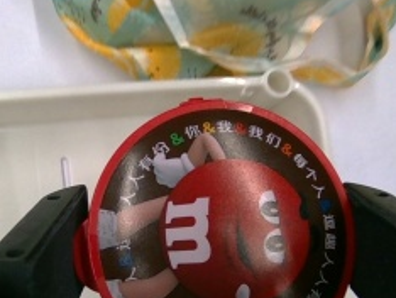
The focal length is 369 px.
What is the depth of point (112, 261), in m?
0.08
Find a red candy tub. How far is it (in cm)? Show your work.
Pixel: (222, 239)
Edges: (90, 238), (352, 238)
Apparent span = 352 - 90 = 262 px
Actual span ~ 6.1 cm
Distance from the camera = focal length * actual span / apparent span = 369 * 6.1 / 262 = 8.6 cm
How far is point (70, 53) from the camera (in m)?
0.21
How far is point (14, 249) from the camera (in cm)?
6.7
